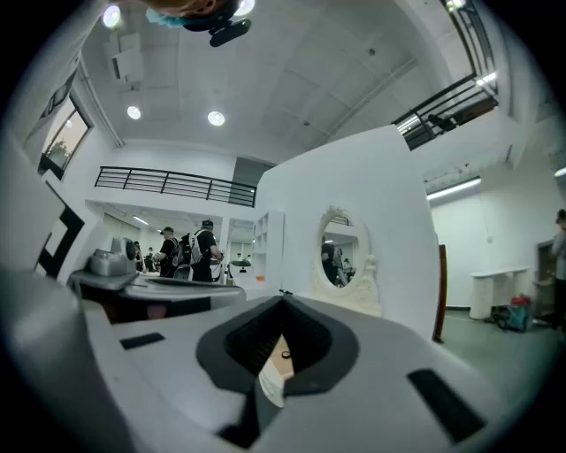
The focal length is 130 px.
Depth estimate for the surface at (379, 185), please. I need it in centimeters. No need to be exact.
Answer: 75 cm
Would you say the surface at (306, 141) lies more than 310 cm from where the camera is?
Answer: yes
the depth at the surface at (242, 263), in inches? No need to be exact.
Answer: 116 in
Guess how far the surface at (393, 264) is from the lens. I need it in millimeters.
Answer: 625 mm
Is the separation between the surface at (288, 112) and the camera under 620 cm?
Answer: yes
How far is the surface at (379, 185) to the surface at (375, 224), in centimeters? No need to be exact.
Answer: 26 cm
